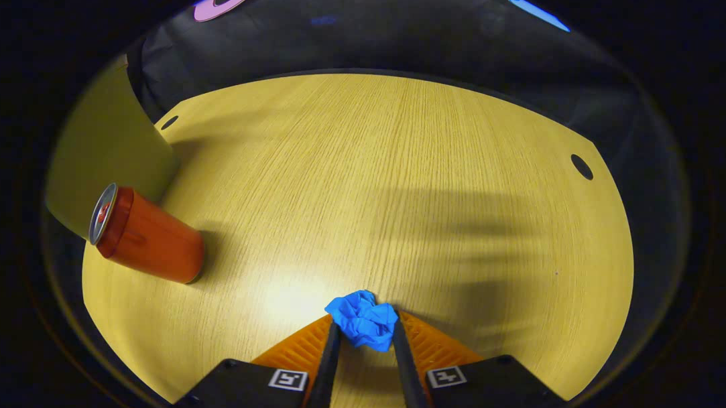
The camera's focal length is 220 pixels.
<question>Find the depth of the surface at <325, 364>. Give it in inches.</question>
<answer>2.7 inches or so.</answer>
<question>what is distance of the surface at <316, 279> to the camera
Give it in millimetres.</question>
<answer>Maybe 138 millimetres.</answer>
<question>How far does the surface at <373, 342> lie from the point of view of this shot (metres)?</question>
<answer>About 0.107 metres.</answer>
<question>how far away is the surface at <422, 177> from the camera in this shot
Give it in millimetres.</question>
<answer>I'd estimate 182 millimetres.</answer>
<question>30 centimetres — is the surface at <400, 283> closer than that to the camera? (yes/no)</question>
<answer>yes</answer>
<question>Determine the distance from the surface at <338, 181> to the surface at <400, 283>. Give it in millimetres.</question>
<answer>Just about 103 millimetres.</answer>
